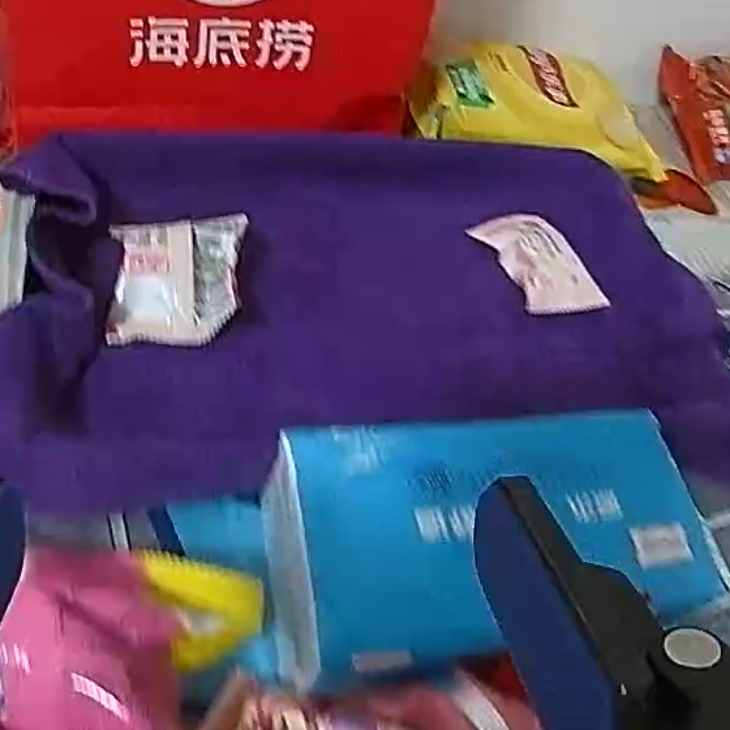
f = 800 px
To touch the pink packet at column 539, row 263 and then the silvery snack packet at column 171, row 274, should the gripper travel to the right or left? Left.
If the arm slides the pink packet at column 539, row 263 to the left in the image, does that move it away from or toward the silvery snack packet at column 171, row 274? Toward.
